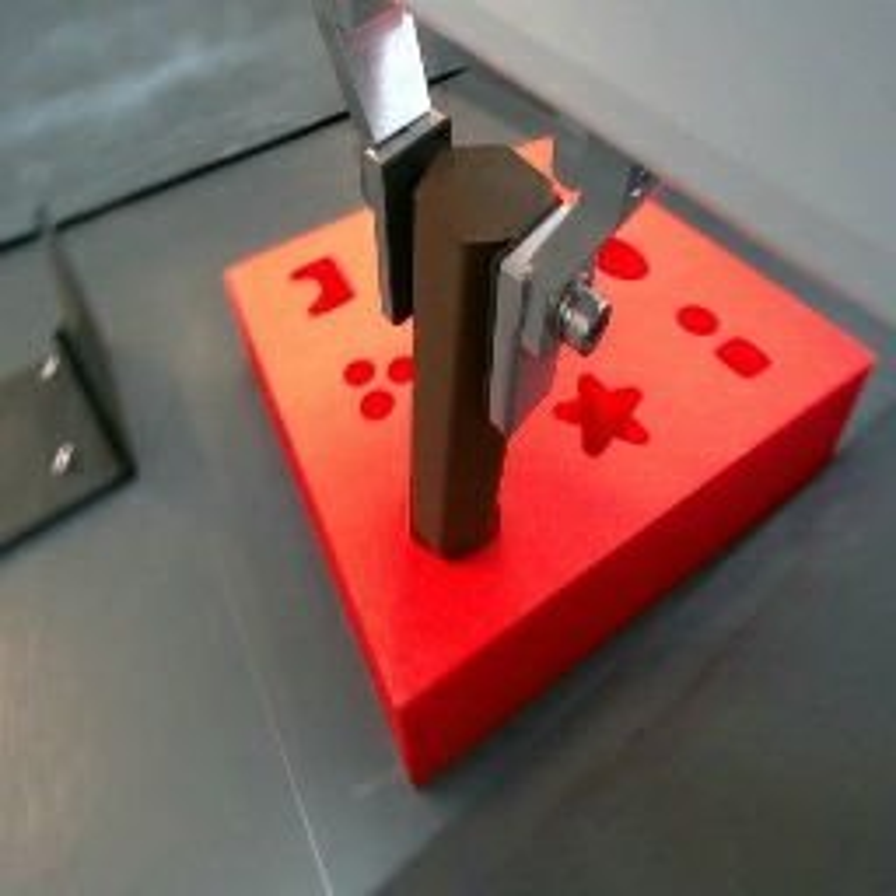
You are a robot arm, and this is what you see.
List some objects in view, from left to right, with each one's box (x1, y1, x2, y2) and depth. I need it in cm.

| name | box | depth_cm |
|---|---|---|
| black metal bracket | [0, 217, 136, 550] | 30.3 |
| red shape sorter block | [228, 203, 872, 784] | 22.4 |

